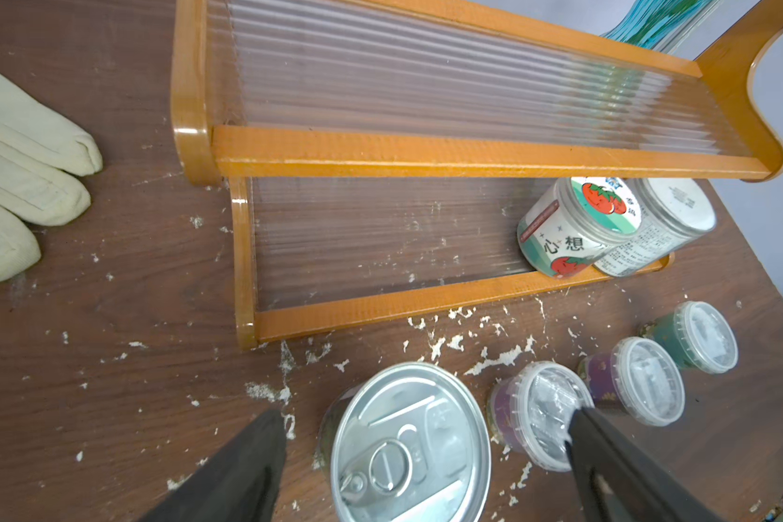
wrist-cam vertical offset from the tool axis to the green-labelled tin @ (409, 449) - Down 2.1 inches
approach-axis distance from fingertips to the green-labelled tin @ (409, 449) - 1.0 inches
